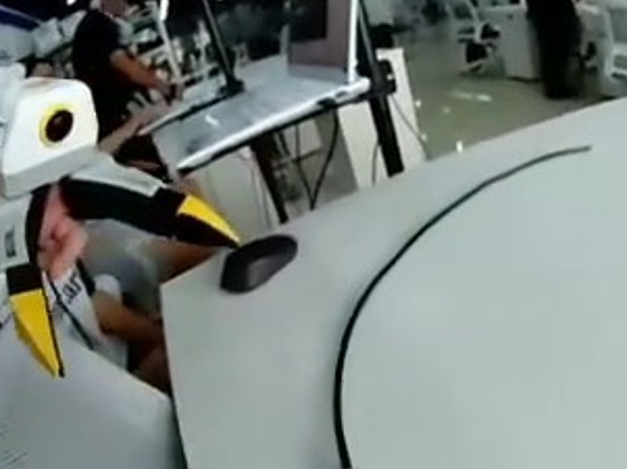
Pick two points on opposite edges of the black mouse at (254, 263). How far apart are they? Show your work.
Real size ≈ 9.6 cm
Edge pixels: (221, 283), (294, 239)
Size in the image = √((294 - 221)² + (283 - 239)²) = 85 px
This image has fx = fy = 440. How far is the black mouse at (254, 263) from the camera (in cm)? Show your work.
Depth = focal length · real size / size in the image = 440 · 9.6 / 85 = 49.7 cm
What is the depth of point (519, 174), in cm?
55.7
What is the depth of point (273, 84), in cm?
67.8
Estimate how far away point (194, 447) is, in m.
0.313
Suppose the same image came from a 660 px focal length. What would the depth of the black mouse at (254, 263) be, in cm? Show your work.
Depth = focal length · real size / size in the image = 660 · 9.6 / 85 = 74.5 cm
